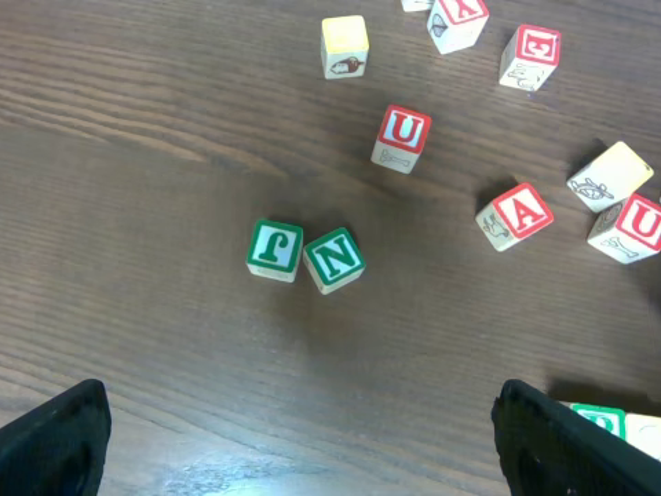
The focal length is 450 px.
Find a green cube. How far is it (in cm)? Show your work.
Location: (336, 263)
Edge pixels: (322, 237), (346, 284)
Apparent span = √((346 − 322)² + (284 − 237)²) = 53 px
Real span ≈ 3.2 cm
Depth = focal length × real span ÷ apparent span = 450 × 3.2 ÷ 53 = 27.2 cm
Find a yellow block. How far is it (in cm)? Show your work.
Location: (344, 33)
Edge pixels: (324, 37), (365, 32)
Apparent span = √((365 − 324)² + (37 − 32)²) = 41 px
Real span ≈ 2.9 cm
Depth = focal length × real span ÷ apparent span = 450 × 2.9 ÷ 41 = 31.8 cm
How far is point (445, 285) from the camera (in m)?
0.298
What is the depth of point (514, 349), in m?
0.287
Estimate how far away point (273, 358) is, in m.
0.287
